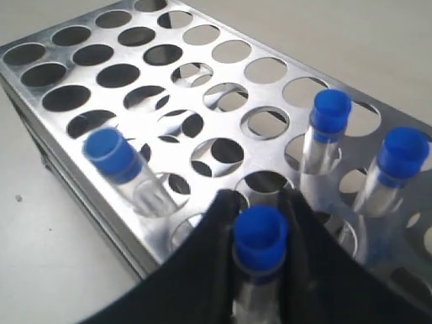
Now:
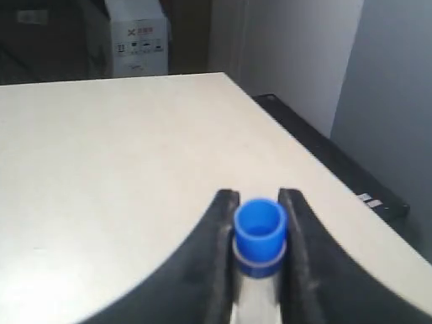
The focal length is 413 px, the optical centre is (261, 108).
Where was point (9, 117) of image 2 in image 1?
out of view
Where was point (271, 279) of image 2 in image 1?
moved
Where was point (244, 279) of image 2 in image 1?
moved
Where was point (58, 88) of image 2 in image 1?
out of view
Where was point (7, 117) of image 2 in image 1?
out of view
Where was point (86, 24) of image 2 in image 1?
out of view
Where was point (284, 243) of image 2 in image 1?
on the gripper
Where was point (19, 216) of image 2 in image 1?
out of view
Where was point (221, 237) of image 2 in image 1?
on the gripper
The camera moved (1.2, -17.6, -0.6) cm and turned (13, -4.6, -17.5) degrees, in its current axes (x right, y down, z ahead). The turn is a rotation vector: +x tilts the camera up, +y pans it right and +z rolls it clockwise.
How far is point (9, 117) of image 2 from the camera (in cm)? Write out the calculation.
Same point in image 1: out of view, so can't triangulate
Estimated depth ≈ 63.3 cm
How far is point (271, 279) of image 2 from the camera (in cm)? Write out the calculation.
Same point in image 1: it moved, so can't triangulate
Estimated depth ≈ 10.6 cm
